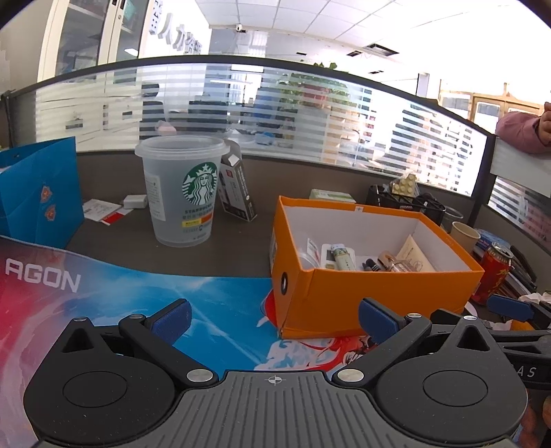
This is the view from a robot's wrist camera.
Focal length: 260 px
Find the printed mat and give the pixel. 214,303
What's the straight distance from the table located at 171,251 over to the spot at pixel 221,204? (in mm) 190
